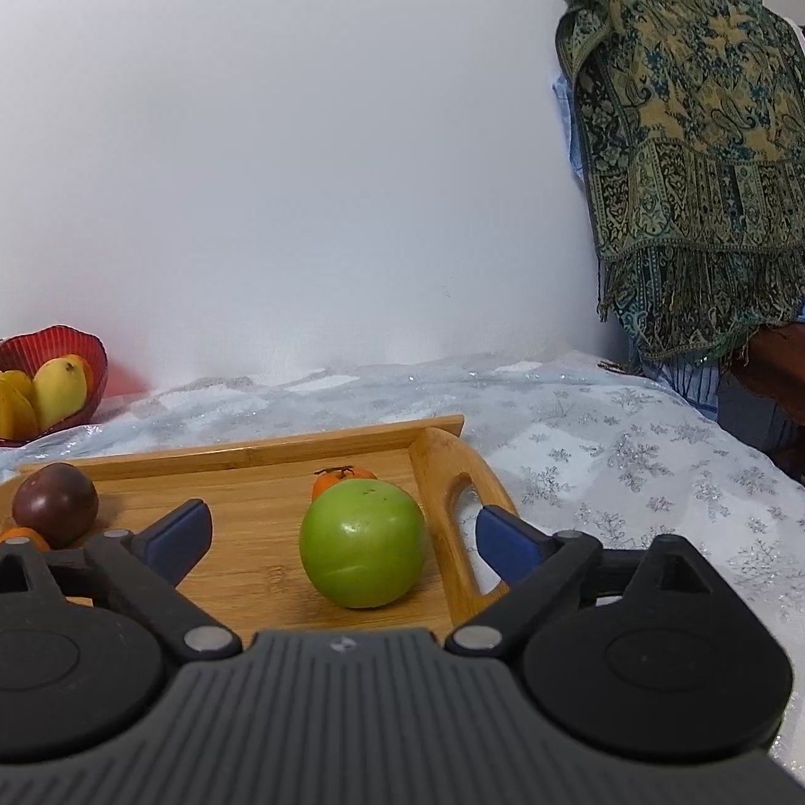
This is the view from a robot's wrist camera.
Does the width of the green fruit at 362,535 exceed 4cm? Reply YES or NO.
YES.
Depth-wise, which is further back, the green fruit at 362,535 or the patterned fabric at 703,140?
Of the green fruit at 362,535 and the patterned fabric at 703,140, the one farther from the camera is the patterned fabric.
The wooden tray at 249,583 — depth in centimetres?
Along the camera's viewing axis, the wooden tray at 249,583 is 22.6cm out.
